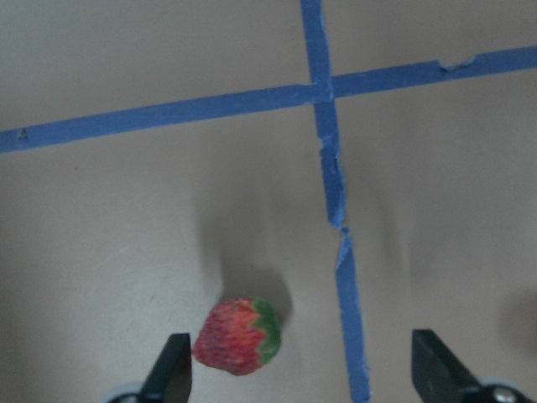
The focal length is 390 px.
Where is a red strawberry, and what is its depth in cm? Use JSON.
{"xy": [239, 339], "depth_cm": 15.9}
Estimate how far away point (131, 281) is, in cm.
18.4
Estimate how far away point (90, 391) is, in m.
0.187
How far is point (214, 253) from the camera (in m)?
0.183
